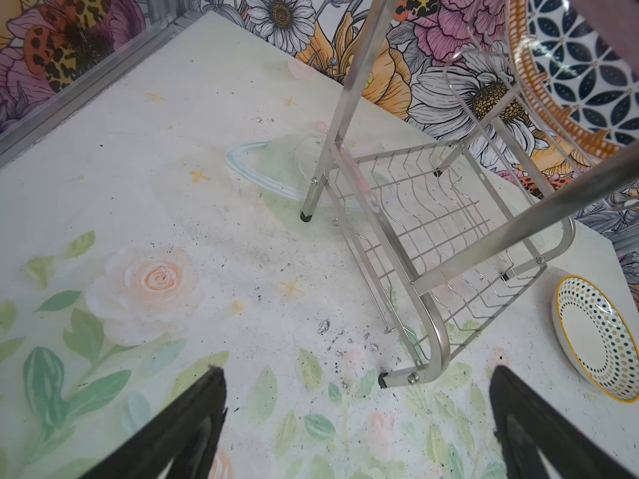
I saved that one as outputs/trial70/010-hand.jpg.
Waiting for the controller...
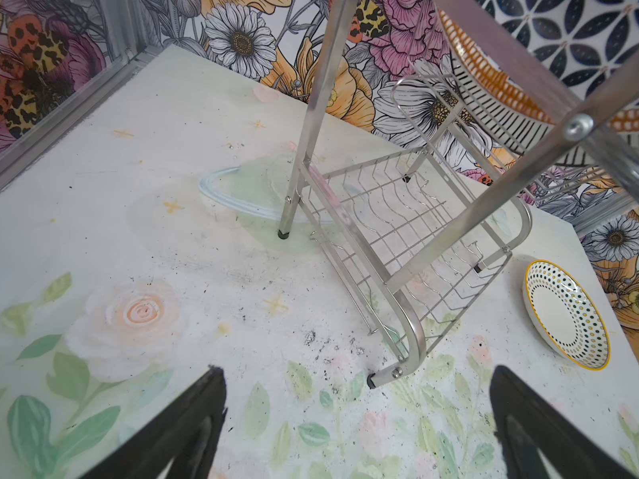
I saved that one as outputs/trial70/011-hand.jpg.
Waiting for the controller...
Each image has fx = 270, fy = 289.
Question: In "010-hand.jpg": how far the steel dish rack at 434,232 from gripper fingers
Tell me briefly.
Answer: I estimate 41.7cm.

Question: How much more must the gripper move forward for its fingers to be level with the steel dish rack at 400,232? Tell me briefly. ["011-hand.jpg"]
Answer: Estimated 39.0cm.

